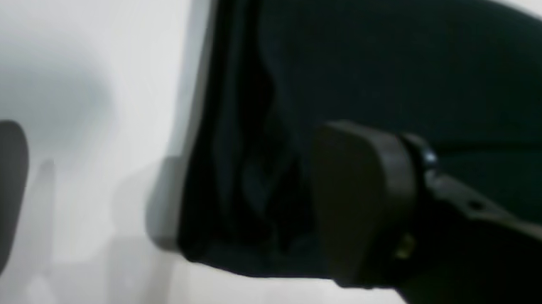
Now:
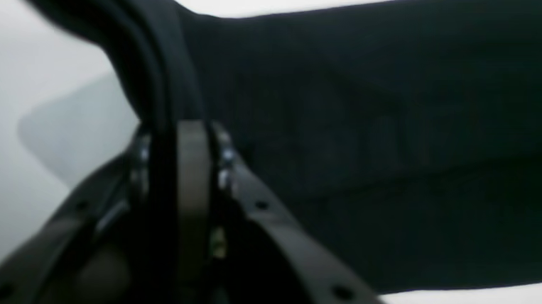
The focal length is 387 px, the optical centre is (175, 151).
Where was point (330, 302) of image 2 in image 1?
on the gripper
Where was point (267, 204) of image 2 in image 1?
on the gripper
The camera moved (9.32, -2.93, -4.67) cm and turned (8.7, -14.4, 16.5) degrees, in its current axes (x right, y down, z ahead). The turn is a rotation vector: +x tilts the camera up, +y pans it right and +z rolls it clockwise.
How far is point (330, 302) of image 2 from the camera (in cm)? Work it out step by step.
Match in image 1: it moves with the camera, so can't triangulate
Depth ≈ 5.8 cm
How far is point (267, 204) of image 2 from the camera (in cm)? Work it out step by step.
Match in image 1: it moves with the camera, so can't triangulate
Depth ≈ 8.7 cm
